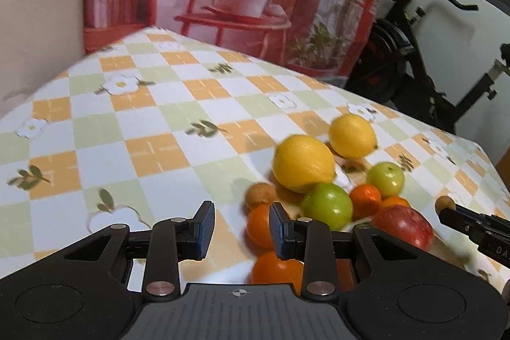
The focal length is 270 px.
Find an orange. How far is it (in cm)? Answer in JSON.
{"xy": [256, 227], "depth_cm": 20.7}
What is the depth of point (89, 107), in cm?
30.9
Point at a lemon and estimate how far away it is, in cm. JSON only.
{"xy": [303, 162], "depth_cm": 24.6}
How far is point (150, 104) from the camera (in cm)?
34.0
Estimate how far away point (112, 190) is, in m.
0.229
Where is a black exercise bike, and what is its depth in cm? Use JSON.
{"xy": [378, 77], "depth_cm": 130.3}
